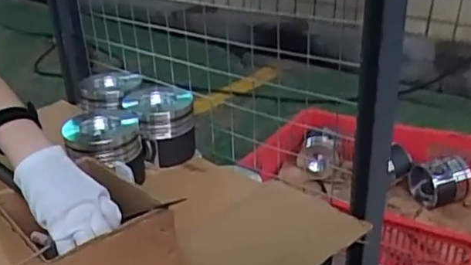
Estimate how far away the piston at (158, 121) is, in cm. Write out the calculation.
Opposite edges: (159, 85), (160, 167)
Actual size ≈ 13.3 cm
Size in the image = sqrt((160 - 159)^2 + (167 - 85)^2) = 82 px
Focal length ≈ 550 px
Depth = focal length * actual size / size in the image = 550 * 13.3 / 82 = 89.2 cm
